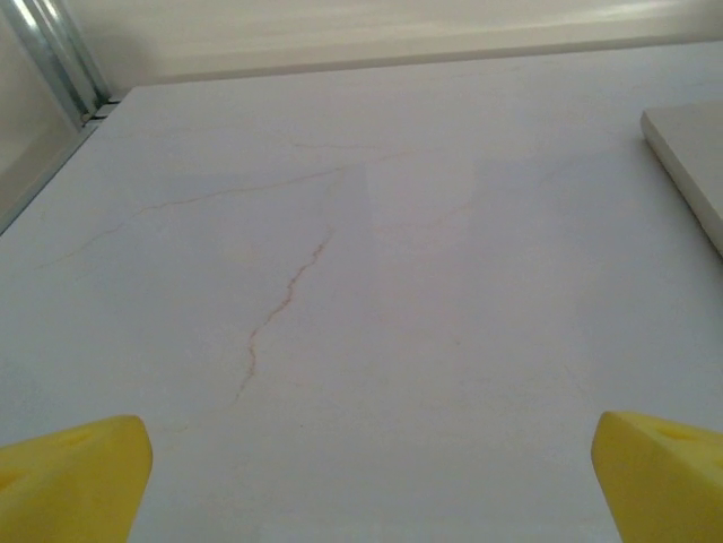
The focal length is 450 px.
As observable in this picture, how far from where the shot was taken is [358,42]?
0.401m

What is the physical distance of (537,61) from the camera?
1.204ft

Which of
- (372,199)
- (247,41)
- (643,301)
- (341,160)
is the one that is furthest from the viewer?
(247,41)

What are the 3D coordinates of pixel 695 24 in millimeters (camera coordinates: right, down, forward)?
(284, -210, 376)

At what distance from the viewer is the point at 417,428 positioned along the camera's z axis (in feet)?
0.538

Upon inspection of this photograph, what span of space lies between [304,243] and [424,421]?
11.6cm

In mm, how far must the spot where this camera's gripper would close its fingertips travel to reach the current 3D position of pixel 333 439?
77

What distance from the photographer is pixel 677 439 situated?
76mm

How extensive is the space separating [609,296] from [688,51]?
29.0 cm

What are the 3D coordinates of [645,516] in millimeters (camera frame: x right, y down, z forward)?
(50, 43, 78)

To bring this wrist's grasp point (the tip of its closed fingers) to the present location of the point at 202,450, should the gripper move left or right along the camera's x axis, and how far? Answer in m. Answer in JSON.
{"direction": "left", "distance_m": 0.062}

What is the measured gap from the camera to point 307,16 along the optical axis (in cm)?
38.8

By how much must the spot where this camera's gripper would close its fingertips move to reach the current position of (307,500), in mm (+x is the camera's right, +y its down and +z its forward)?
(-20, 43, 57)

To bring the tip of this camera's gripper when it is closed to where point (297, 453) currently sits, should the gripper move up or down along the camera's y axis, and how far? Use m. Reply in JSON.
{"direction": "down", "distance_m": 0.032}

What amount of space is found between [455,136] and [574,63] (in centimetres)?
14.6

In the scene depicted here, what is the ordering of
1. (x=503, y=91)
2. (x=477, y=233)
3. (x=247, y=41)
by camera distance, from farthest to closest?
(x=247, y=41) → (x=503, y=91) → (x=477, y=233)

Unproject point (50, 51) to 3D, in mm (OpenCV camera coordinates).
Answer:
(-285, -201, 402)

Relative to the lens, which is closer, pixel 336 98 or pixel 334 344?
pixel 334 344

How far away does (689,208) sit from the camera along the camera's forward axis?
0.751 feet

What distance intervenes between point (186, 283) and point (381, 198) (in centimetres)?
11.7

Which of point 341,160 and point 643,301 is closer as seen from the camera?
point 643,301

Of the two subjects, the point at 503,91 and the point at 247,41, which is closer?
the point at 503,91

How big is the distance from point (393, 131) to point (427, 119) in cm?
2.9

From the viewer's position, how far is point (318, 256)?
0.232m

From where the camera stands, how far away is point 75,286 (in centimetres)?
23.6

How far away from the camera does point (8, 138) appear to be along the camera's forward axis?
0.368 meters

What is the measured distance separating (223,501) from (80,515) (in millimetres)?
89
